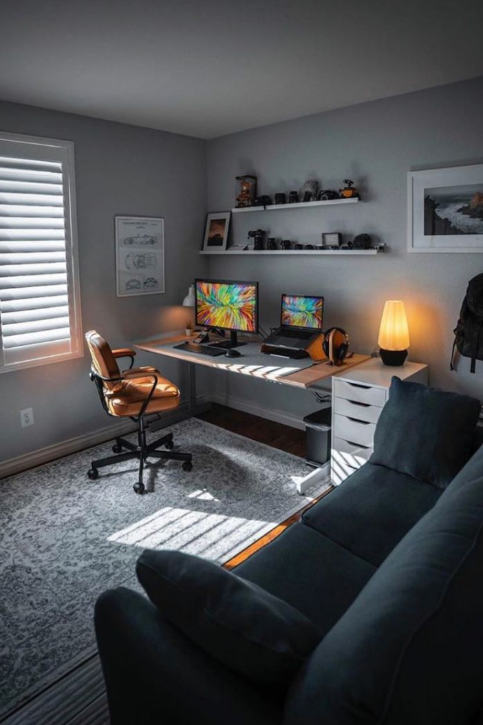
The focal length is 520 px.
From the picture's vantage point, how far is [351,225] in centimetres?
358

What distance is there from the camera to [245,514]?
294 centimetres

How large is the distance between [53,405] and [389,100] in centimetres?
300

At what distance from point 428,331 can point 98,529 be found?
2.29 m

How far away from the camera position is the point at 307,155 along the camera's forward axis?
372cm

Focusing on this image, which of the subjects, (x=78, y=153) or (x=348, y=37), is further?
(x=78, y=153)

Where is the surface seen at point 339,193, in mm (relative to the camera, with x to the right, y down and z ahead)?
(667, -1151, 3542)

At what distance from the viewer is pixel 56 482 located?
3351 mm

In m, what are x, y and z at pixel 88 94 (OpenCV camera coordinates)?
(-0.90, -1.57, 3.05)

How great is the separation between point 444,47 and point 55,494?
3.16m

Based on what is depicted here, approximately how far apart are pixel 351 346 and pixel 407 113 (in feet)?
5.02

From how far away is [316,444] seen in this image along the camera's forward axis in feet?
11.3

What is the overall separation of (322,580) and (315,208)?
9.03 ft

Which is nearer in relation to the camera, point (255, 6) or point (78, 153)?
point (255, 6)

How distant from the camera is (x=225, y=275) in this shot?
4.55 m

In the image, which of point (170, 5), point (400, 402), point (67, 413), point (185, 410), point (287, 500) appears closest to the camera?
point (170, 5)

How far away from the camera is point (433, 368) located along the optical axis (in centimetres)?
334

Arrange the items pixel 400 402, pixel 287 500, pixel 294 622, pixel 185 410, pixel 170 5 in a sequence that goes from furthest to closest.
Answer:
pixel 185 410 → pixel 287 500 → pixel 400 402 → pixel 170 5 → pixel 294 622

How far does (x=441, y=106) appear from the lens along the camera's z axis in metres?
3.03

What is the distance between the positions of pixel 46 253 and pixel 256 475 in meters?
2.02

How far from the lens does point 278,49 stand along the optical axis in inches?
93.5

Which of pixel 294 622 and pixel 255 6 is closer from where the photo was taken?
pixel 294 622

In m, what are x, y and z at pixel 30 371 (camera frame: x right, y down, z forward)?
(-1.42, 0.06, 3.53)
